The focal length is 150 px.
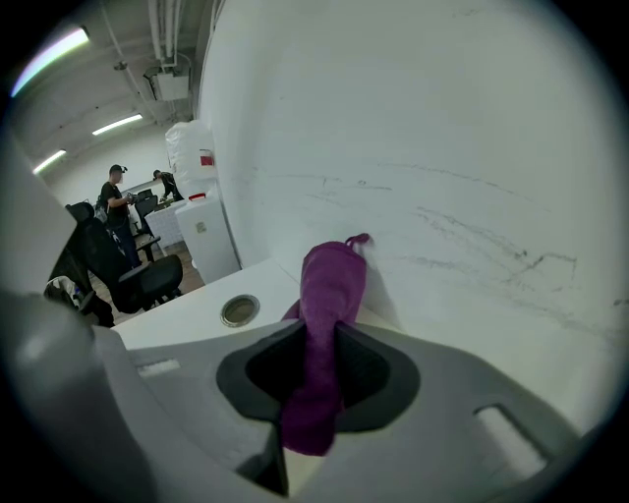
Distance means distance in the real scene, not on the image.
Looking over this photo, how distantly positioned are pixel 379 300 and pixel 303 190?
5.66 inches

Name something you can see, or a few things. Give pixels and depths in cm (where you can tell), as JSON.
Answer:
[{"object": "cloth", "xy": [328, 286], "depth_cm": 10.8}, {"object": "wall", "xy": [442, 148]}]

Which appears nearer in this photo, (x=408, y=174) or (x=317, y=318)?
(x=408, y=174)

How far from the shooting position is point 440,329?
86 mm

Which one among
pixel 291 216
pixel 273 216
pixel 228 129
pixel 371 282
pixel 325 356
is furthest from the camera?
pixel 228 129

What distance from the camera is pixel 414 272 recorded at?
96mm

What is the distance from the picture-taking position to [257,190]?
0.280 m

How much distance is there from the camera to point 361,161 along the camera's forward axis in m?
0.100

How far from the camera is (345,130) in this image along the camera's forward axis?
98 mm

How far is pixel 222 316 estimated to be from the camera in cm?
20.8

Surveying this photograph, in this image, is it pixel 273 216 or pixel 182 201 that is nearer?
pixel 273 216

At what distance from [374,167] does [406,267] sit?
0.251 ft

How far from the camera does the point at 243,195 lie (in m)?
0.387

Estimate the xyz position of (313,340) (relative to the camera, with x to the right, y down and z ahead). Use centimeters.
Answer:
(-0.1, 6.4, 9.5)

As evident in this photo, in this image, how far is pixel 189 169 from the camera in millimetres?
664

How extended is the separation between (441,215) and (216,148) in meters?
0.930

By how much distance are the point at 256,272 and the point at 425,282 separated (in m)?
0.298

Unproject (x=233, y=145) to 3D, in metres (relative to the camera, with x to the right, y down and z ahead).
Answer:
(-0.233, -0.296, 0.343)
